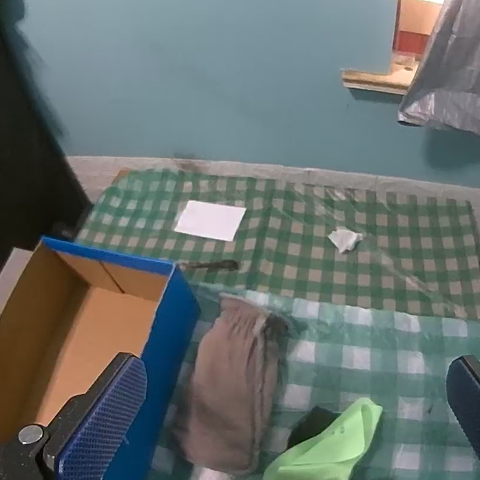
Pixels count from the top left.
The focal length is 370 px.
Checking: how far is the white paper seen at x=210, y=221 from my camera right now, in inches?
About 40 in
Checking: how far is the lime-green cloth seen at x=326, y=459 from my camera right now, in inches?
About 13 in
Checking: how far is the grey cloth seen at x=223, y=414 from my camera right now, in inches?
About 14 in
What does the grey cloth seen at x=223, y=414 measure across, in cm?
About 9 cm
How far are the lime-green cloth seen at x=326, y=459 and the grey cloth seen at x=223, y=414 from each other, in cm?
About 12 cm
